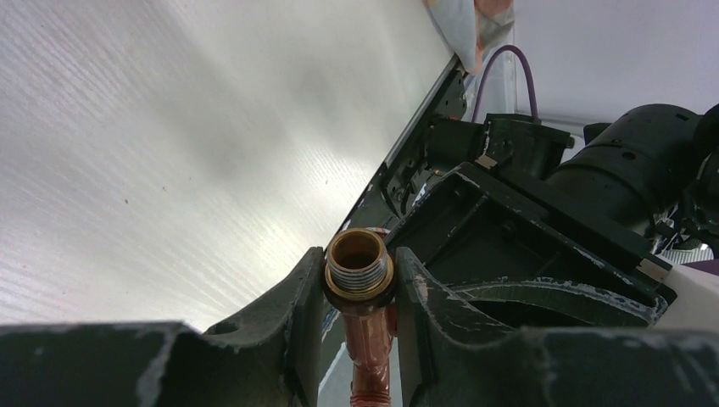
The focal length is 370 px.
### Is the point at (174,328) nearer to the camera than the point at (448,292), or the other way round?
point at (174,328)

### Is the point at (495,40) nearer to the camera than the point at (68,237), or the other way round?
point at (68,237)

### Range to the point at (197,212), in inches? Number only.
9.1

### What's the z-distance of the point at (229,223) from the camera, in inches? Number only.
10.0

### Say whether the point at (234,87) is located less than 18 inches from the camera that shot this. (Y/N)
Y.

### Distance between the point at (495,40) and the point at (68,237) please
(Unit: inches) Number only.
18.9

